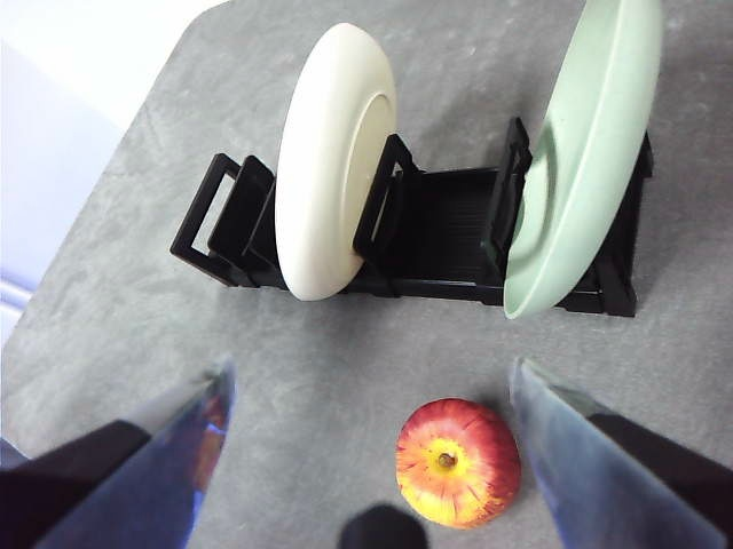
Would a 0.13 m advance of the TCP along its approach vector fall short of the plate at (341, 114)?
yes
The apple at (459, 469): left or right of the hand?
Right!
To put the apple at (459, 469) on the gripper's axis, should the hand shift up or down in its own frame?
Move the gripper down.
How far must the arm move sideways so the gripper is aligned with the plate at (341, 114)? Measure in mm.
Looks like 19 mm to the left.
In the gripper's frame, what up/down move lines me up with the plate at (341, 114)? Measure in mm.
Move the gripper 49 mm up.
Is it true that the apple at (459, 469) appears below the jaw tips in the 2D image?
Yes.
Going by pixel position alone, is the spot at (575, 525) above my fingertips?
No.
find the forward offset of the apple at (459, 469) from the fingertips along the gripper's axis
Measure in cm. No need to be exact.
I'd say 11 cm.
